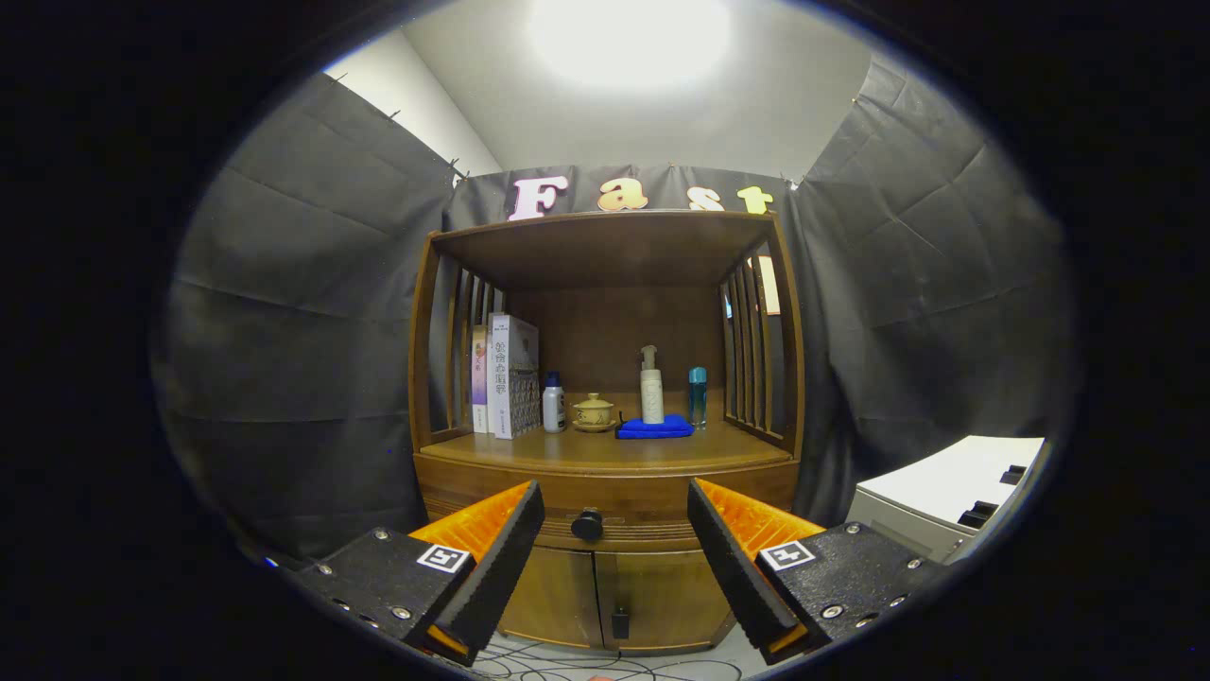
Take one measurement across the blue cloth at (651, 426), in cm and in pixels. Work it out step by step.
Physical size ≈ 12.8 cm
Edges: (619, 429), (690, 424)
Size in pixels = sqrt((690 - 619)^2 + (429 - 424)^2) = 71 px
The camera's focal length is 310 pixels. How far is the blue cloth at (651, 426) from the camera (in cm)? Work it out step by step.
Depth = focal length * physical size / size in pixels = 310 * 12.8 / 71 = 55.9 cm
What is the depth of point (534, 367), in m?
0.65
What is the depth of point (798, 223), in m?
1.20
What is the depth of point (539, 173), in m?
1.28
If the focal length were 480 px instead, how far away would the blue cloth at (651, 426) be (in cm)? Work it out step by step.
Depth = focal length * physical size / size in pixels = 480 * 12.8 / 71 = 86.5 cm
